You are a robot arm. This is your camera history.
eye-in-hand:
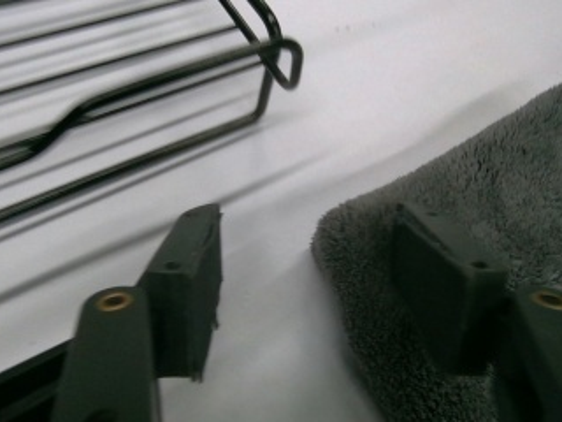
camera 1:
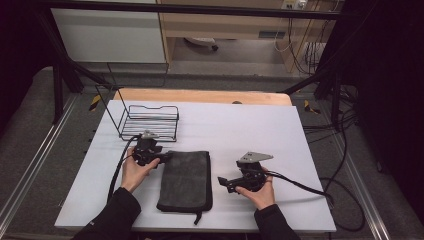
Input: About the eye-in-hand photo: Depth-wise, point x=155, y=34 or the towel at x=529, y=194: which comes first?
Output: towel at x=529, y=194
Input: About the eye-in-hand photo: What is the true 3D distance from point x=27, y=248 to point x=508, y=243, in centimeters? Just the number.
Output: 14.5
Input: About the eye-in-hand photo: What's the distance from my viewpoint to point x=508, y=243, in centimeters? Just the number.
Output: 10.7
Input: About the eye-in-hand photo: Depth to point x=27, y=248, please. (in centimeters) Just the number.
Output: 11.9
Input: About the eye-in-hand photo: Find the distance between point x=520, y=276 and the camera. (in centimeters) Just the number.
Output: 10.3
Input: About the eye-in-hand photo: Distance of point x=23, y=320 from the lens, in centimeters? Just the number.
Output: 11.0
